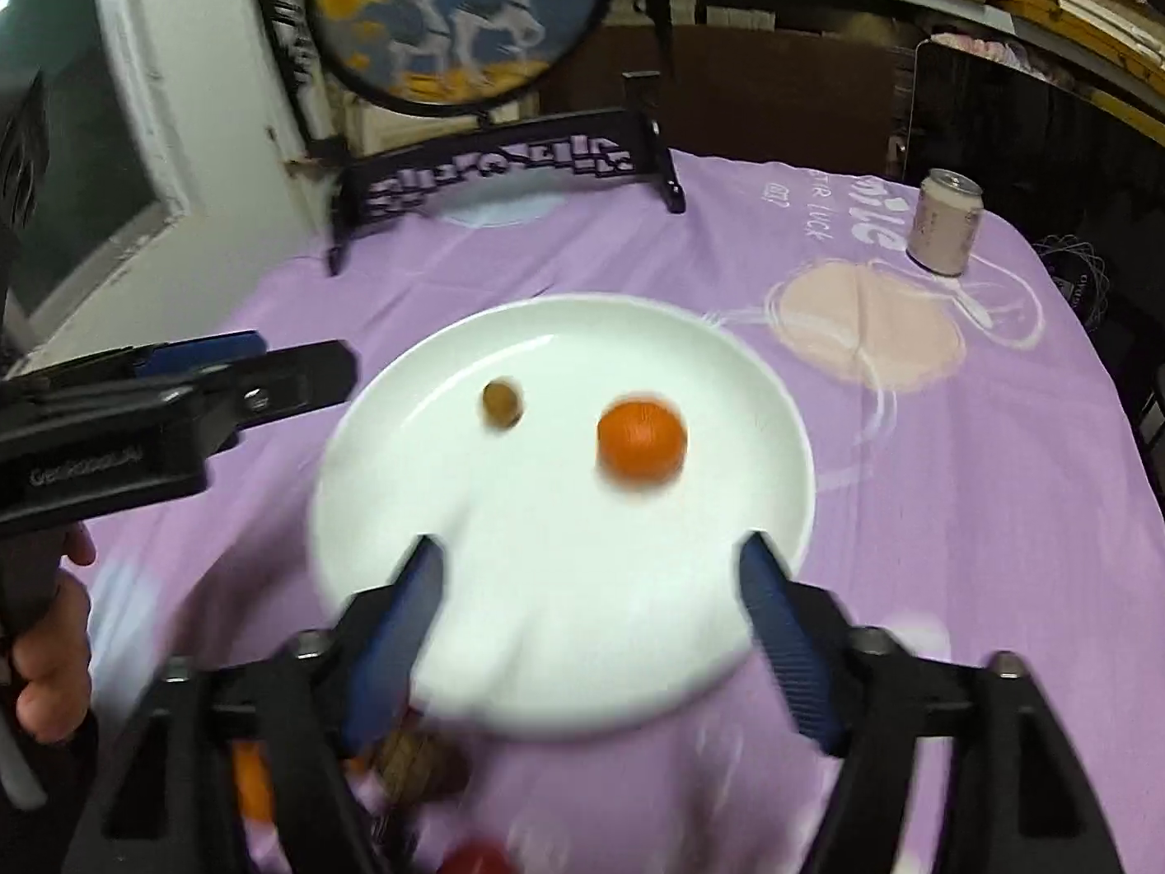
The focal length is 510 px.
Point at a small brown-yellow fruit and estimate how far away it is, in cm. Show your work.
Location: (503, 401)
Edges: (499, 379), (506, 429)
Span in pixels = sqrt((506 - 499)**2 + (429 - 379)**2) = 50 px
Actual span ~ 3.0 cm
Depth = focal length * actual span / span in pixels = 510 * 3.0 / 50 = 30.6 cm
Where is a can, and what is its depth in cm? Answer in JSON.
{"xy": [946, 220], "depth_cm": 34.7}
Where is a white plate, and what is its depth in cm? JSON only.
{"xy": [767, 401], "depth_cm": 26.0}
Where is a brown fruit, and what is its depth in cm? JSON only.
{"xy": [421, 768], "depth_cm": 15.6}
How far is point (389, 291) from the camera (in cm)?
41.8
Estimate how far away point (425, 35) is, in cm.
37.4
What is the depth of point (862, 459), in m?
0.26
